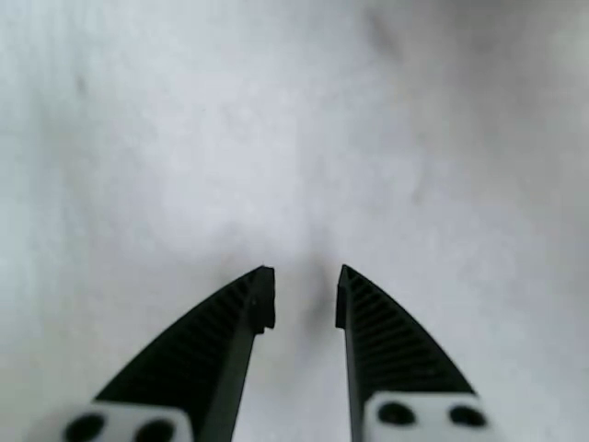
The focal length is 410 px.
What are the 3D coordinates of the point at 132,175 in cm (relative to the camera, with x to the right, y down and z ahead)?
(-5.5, -1.6, 14.3)

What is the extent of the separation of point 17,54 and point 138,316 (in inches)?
4.14

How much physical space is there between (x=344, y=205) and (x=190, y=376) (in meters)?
0.069

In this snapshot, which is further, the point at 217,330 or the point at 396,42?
the point at 396,42

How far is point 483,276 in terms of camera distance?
12.4 cm

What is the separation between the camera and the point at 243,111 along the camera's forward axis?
13.7 centimetres

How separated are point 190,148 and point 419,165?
7.5 cm

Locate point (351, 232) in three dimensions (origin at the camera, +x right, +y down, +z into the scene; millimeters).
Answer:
(18, 4, 130)

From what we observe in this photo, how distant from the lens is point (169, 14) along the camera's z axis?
0.142 metres

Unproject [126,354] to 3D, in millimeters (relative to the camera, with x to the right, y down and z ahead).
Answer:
(-57, 46, 142)

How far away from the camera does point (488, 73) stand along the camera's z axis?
125 mm

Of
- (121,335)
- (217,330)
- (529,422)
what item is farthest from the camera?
(121,335)

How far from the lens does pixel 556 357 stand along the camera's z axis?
120mm

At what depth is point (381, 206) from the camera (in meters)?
0.129

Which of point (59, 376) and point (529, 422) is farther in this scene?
point (59, 376)

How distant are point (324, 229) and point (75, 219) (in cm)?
8.7

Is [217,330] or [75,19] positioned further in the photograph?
[75,19]

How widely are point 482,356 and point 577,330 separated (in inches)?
1.08

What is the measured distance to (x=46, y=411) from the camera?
14.5 centimetres

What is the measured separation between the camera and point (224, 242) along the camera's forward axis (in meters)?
0.137

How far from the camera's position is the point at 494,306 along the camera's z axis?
4.85 inches

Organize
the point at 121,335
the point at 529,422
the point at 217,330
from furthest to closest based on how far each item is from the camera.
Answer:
1. the point at 121,335
2. the point at 529,422
3. the point at 217,330
